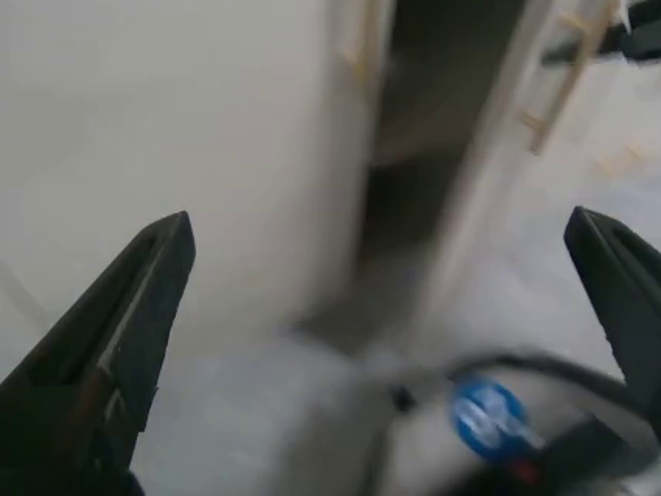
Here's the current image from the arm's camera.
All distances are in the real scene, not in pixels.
dist pixel (269, 2) to pixel (458, 330): 0.776 m
farther item, pixel (223, 487) vs pixel (560, 464): Pixel (223, 487)
pixel (604, 363) to pixel (436, 482) depth separation: 0.377 m
pixel (314, 391) range from camera: 0.889 m
est. distance pixel (223, 487) to pixel (604, 363): 0.735 m
closer one (pixel (269, 2), pixel (458, 330)): Pixel (269, 2)
pixel (436, 482) / pixel (314, 391) distance: 0.343 m
